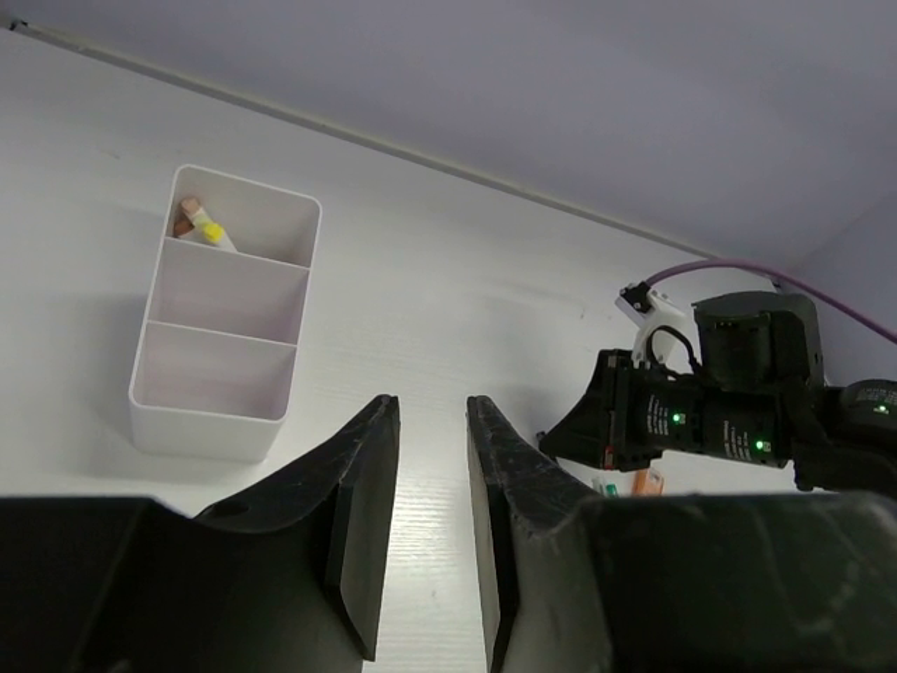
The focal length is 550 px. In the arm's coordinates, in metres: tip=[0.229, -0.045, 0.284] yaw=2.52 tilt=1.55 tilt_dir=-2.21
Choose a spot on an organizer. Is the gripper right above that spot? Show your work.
Organizer: pixel (222, 318)
Where the gripper would land: (268, 611)
Offset right in the image ≈ -0.076 m
Offset up in the image ≈ 0.187 m
Image right, in the arm's axes = (cos(yaw), sin(yaw)) = (cos(2.52), sin(2.52)) = (-0.813, 0.582)
Image up, in the arm's axes = (-sin(yaw), cos(yaw)) = (-0.582, -0.813)
Move = offset right × image right + offset up × image up = -0.076 × (-0.813, 0.582) + 0.187 × (-0.582, -0.813) = (-0.047, -0.196) m
Target = tip + move = (0.229, -0.045) + (-0.047, -0.196) = (0.182, -0.241) m
Length of the move = √((-0.047)² + (-0.196)²) = 0.202 m
Lined up (within 0.02 m)? 0.202 ≥ 0.02, so no
